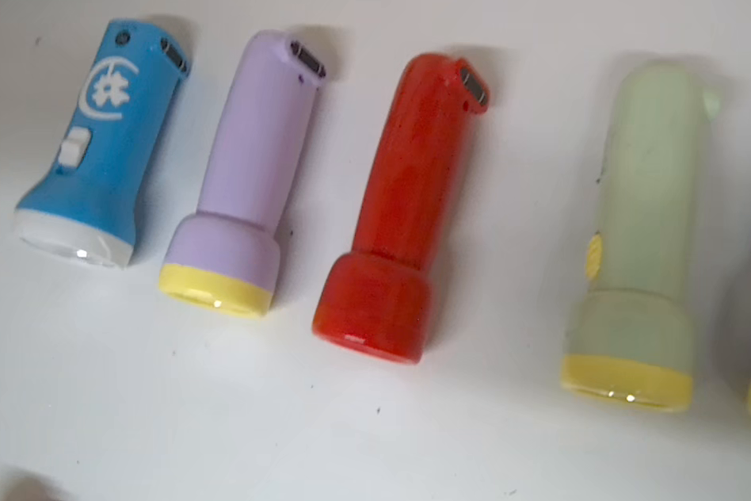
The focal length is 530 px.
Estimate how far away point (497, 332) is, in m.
0.225
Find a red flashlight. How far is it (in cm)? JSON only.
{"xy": [376, 297], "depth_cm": 20.7}
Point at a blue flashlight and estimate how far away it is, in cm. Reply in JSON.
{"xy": [75, 214], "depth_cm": 24.0}
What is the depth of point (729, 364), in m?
0.205
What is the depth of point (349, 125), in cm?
26.1
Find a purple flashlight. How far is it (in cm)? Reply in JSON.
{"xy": [218, 273], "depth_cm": 22.1}
